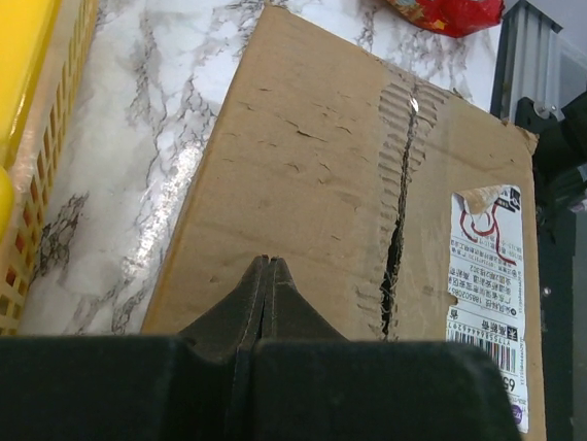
Prompt: Who's farther from the camera here, the spot at <160, 205> or the white paper label at <491, 273>?
Response: the spot at <160, 205>

Prompt: Who's farther from the camera here, the table at <161, 88> or the basket at <1, 68>?
Response: the table

Prompt: Who's farther from the camera here, the spot at <59, 182> or the box at <305, 170>?
Response: the spot at <59, 182>

Prompt: Who's farther from the camera here, the spot at <249, 249> or the spot at <518, 350>?
Response: the spot at <518, 350>

Prompt: Who's farther from the camera here, the spot at <34, 23> or the spot at <561, 321>?
Response: the spot at <561, 321>

